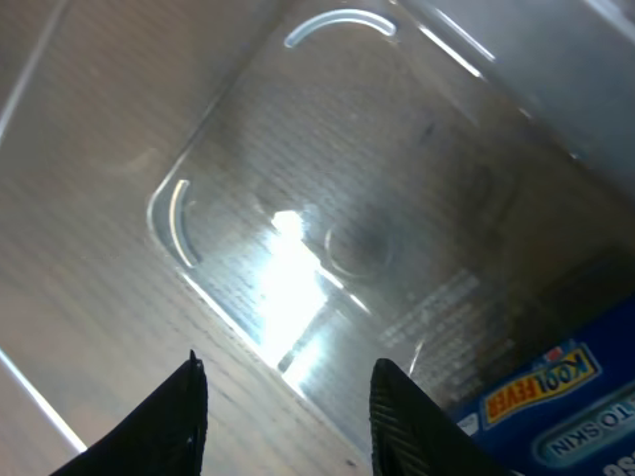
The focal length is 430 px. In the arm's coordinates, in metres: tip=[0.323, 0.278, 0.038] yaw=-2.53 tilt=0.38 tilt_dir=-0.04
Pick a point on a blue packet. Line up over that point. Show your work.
Blue packet: at (584, 385)
Spot straight below the gripper: (333, 314)
Gap right in the image ≈ 0.066 m
Gap up in the image ≈ -0.002 m
Image right, in the arm's axes = (cos(yaw), sin(yaw)) = (cos(-2.53), sin(-2.53)) = (-0.819, -0.574)
Image up, in the arm's axes = (-sin(yaw), cos(yaw)) = (0.574, -0.819)
Move = gap right × image right + gap up × image up = 0.066 × (-0.819, -0.574) + (-0.002) × (0.574, -0.819) = (-0.055, -0.036) m
Target = tip + move = (0.323, 0.278) + (-0.055, -0.036) = (0.268, 0.242) m
Length of the move = √((-0.055)² + (-0.036)²) = 0.066 m
Lined up already (within 0.02 m)? 0.066 ≥ 0.02, so no
